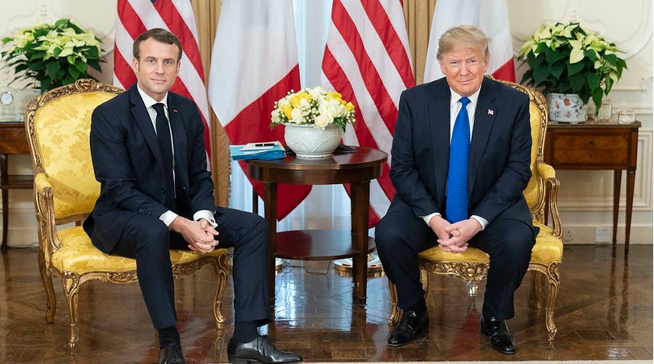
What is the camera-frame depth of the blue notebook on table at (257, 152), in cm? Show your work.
Edges: (229, 153), (285, 149)
Actual size across the view ≈ 27.7 cm
Apparent size = √((285 - 229)² + (153 - 149)²) = 56 px
Focal length ≈ 830 px
Depth = focal length · actual size / apparent size = 830 · 27.7 / 56 = 410.6 cm
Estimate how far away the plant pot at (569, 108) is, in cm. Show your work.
Edges: (547, 107), (587, 107)
Actual size across the view ≈ 24.5 cm
Apparent size = 587 - 547 = 40 px
Depth = focal length · actual size / apparent size = 830 · 24.5 / 40 = 508.4 cm
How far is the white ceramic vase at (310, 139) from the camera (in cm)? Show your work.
Edges: (284, 138), (341, 139)
Actual size across the view ≈ 28.3 cm
Apparent size = √((341 - 284)² + (139 - 138)²) = 57 px
Depth = focal length · actual size / apparent size = 830 · 28.3 / 57 = 412.1 cm
